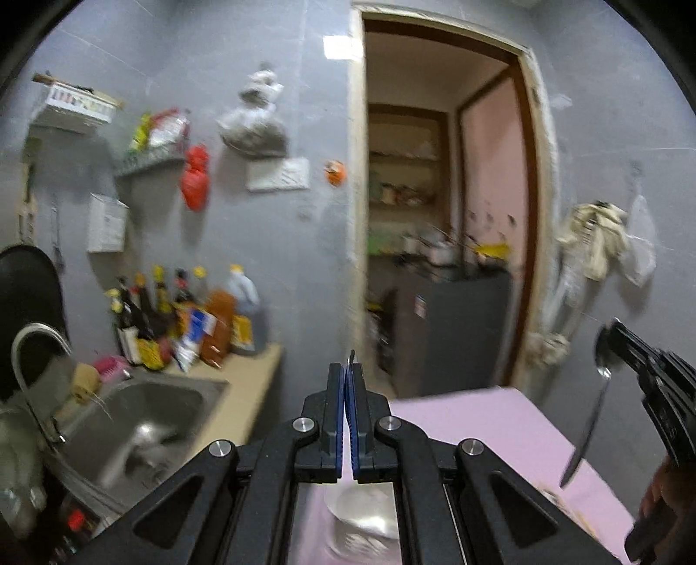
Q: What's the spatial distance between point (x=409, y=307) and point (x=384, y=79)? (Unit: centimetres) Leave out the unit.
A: 177.6
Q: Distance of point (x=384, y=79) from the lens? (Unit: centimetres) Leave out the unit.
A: 153.0
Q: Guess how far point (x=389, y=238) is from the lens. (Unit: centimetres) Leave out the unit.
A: 203.0
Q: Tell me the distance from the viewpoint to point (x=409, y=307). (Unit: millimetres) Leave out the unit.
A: 1425
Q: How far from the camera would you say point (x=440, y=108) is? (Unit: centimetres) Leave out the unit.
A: 161.5
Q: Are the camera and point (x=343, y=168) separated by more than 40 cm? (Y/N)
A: Y
